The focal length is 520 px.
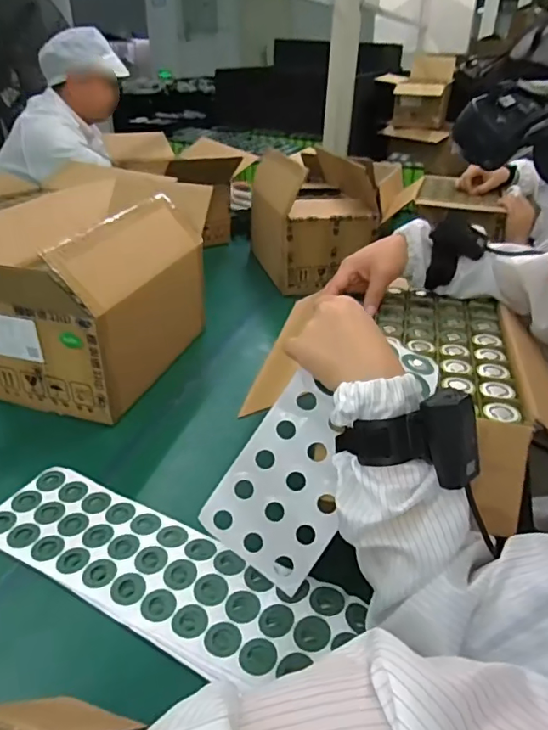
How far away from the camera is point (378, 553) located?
402mm

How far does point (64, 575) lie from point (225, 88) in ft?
7.194

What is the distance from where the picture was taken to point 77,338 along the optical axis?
0.631 meters

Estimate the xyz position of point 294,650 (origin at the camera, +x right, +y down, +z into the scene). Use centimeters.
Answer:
(1.7, 23.6, 43.4)

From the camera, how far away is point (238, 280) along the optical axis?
1143 mm

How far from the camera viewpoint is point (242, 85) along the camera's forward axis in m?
2.246

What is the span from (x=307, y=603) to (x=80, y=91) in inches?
60.59

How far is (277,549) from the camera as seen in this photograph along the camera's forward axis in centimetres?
47.4

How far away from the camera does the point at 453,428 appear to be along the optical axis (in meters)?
0.371

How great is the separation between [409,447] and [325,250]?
700 mm

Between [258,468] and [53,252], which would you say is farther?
[53,252]

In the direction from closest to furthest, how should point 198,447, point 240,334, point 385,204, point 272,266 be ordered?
point 198,447, point 240,334, point 272,266, point 385,204

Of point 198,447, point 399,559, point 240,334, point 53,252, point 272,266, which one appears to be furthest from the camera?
point 272,266

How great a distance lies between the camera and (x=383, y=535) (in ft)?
1.272

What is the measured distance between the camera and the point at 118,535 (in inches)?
21.21

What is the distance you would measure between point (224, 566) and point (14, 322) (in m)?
0.390

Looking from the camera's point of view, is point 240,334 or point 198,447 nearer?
point 198,447

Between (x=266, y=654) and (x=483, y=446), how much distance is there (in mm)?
253

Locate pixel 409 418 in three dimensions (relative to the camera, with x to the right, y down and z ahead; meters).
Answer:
(0.101, 0.040, 0.394)

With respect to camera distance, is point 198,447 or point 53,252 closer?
point 53,252

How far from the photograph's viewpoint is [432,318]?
0.639m

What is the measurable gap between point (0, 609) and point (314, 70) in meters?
2.650

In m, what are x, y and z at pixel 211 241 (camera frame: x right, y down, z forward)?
(-0.154, -0.307, 1.301)
